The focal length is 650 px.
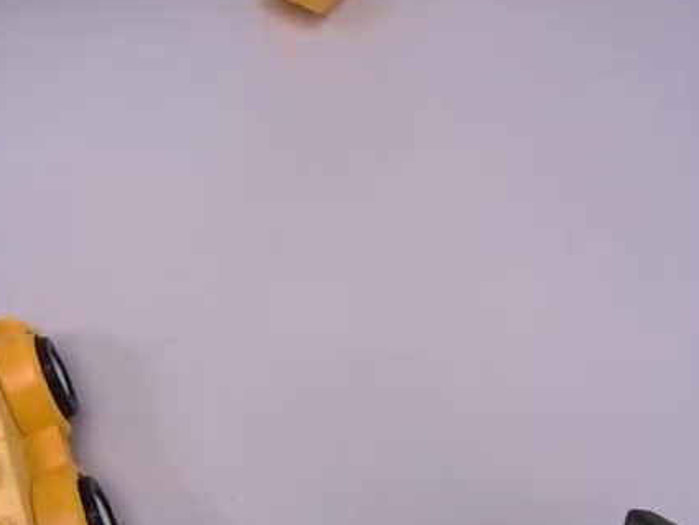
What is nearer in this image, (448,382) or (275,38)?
(448,382)

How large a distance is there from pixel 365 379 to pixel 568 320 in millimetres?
79

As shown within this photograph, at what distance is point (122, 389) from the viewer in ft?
0.68

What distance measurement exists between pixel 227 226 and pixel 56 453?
0.11 metres

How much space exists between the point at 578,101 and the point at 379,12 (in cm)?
10.2

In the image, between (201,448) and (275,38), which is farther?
(275,38)

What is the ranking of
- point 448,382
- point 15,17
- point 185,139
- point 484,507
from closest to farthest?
point 484,507
point 448,382
point 185,139
point 15,17

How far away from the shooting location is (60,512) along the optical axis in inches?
6.18

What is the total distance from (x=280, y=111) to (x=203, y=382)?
0.418 ft

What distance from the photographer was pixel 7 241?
0.23 metres

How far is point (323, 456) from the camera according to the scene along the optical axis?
0.20 metres

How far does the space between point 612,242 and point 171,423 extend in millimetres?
181

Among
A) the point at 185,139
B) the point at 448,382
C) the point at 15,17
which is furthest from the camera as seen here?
the point at 15,17

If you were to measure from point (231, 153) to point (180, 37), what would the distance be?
74 mm

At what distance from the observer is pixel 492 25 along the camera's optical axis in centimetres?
32.5

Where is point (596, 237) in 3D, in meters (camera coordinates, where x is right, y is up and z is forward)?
(0.096, 0.009, 0.263)

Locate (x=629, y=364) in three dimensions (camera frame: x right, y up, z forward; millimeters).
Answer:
(99, -36, 234)

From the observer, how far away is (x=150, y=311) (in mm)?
224

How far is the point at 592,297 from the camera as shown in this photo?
0.25 metres

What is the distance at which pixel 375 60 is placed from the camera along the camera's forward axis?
0.999 ft

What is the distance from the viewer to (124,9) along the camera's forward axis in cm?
30.7

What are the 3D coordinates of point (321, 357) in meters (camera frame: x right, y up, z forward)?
(-0.010, -0.033, 0.222)

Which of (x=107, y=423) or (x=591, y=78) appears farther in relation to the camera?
(x=591, y=78)
